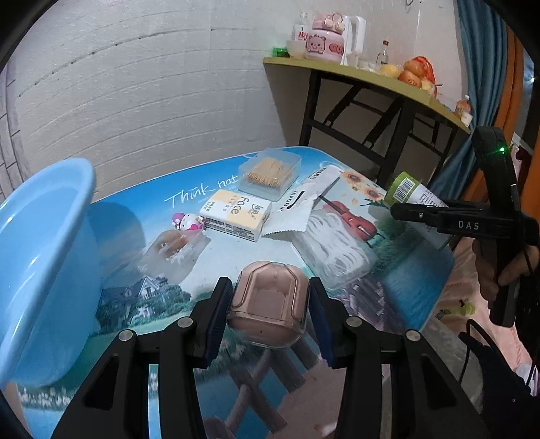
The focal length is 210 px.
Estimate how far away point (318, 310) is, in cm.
9.1
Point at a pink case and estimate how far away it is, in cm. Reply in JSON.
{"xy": [269, 307], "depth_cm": 9.3}
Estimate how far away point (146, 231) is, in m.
0.20
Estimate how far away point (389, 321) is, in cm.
14.6
